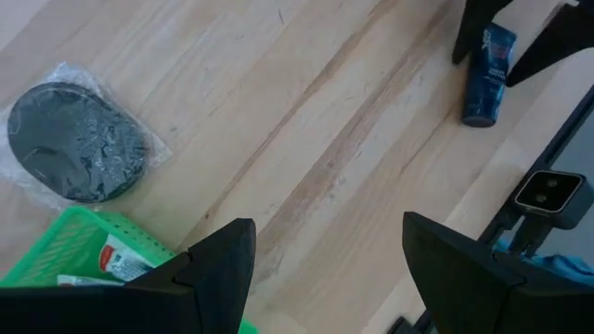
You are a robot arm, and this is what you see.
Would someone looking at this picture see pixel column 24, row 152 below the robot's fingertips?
No.

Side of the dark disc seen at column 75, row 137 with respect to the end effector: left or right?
The answer is left.

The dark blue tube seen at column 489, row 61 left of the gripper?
no

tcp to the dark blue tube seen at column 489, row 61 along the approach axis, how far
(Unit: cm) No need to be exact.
Around 20 cm forward.

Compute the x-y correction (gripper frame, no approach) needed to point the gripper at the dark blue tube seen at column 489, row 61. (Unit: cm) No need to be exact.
Move the gripper 17 cm right and 6 cm up.

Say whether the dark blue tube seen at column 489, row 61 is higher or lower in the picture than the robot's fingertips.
The dark blue tube seen at column 489, row 61 is higher in the picture.

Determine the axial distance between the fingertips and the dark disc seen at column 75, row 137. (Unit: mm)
122 mm.

